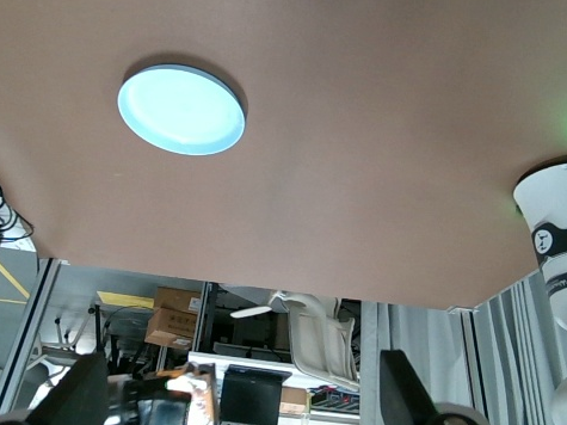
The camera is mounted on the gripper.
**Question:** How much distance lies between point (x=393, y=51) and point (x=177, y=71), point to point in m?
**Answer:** 0.281 m

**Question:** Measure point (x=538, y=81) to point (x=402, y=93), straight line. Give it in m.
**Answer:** 0.172 m

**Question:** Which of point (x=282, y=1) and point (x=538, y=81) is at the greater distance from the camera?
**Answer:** point (x=538, y=81)

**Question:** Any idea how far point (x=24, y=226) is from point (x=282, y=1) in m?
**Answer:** 0.850 m

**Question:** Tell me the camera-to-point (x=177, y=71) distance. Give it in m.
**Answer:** 0.606 m

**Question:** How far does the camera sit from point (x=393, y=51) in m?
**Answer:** 0.566 m

